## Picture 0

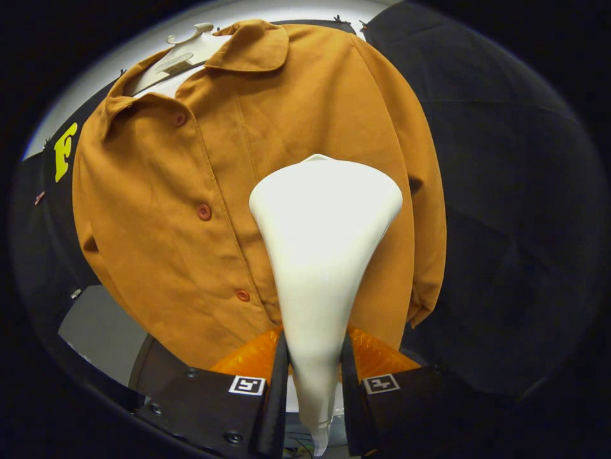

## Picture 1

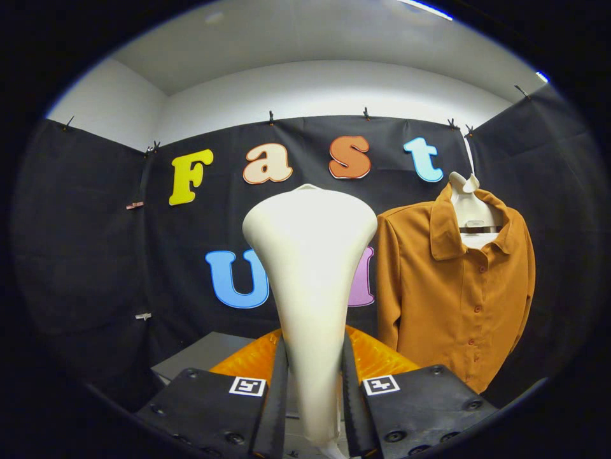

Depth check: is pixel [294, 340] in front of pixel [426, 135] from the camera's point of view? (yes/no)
Yes

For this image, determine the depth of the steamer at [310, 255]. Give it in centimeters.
11.2

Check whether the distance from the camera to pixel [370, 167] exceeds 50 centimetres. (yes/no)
Yes

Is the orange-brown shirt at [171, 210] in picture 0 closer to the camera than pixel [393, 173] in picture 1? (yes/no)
Yes

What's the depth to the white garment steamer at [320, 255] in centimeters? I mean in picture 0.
10.2

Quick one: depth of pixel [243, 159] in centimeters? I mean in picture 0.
15.0

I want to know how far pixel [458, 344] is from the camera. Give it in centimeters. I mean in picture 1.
27.2

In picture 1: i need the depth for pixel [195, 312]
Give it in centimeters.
88.5

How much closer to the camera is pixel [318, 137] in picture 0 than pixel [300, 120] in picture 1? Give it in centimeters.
78.1

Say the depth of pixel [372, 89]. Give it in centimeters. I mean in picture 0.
13.7

